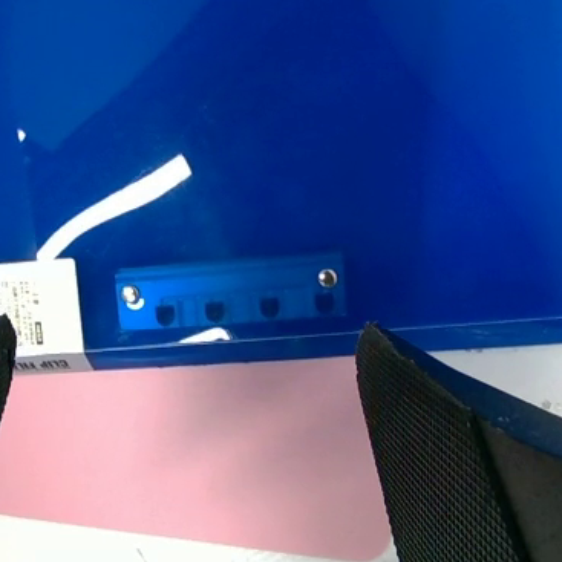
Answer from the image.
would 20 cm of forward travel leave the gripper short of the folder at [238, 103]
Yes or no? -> no
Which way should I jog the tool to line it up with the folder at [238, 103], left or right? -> Going by the photo, right.
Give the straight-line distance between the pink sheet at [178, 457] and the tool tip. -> Looks like 6.0 in.
